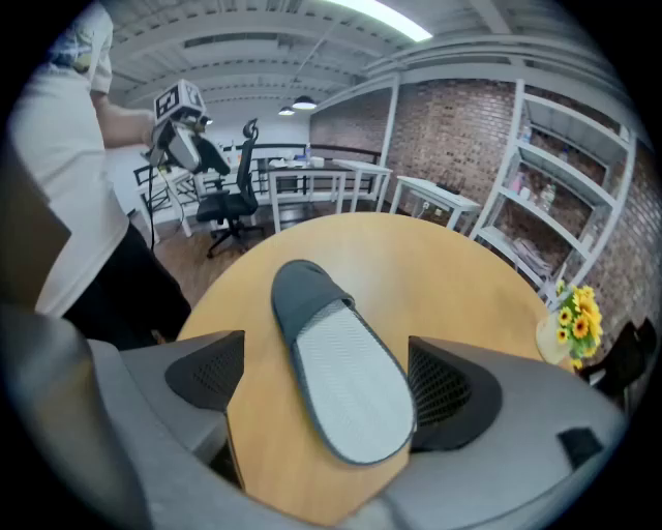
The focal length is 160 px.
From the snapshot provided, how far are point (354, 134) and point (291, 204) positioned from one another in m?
2.851

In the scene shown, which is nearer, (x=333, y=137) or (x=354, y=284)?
(x=354, y=284)

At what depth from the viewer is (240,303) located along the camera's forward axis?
253mm

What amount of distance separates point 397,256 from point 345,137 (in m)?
5.001

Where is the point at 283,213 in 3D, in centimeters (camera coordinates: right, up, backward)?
(-72.3, 72.0, -236.4)

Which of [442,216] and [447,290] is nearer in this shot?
[447,290]

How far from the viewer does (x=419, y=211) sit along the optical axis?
244.7 centimetres

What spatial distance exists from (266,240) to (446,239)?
60.8 centimetres

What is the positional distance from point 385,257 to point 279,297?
278mm

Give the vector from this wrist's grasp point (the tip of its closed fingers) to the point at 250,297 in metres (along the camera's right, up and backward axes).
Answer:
(-0.138, -0.017, -0.159)

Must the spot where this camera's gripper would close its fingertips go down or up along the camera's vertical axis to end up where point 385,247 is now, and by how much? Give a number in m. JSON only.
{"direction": "up", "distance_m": 0.085}

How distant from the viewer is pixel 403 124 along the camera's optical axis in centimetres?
219.8

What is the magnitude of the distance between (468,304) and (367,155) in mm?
3583

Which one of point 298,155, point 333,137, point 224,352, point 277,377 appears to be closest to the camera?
point 224,352

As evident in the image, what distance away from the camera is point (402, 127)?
2.245m

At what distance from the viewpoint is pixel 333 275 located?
1.083 ft

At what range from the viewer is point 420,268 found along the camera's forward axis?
14.39 inches

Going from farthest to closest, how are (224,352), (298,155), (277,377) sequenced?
(298,155), (277,377), (224,352)

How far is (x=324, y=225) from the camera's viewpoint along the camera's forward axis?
0.487 m

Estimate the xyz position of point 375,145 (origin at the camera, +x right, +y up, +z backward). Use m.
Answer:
(1.041, 2.564, -2.993)

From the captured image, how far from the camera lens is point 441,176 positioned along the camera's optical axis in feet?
6.378

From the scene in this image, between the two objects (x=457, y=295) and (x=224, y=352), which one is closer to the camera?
(x=224, y=352)

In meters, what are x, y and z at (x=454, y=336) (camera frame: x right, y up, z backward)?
(0.229, -0.142, -0.224)

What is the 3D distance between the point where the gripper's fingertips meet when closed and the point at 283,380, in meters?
0.135

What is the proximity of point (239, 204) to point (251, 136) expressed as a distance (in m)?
0.645

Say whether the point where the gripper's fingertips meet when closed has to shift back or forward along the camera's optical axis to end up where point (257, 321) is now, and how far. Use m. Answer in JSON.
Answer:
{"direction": "forward", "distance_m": 0.126}

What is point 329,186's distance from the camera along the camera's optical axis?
3094 mm
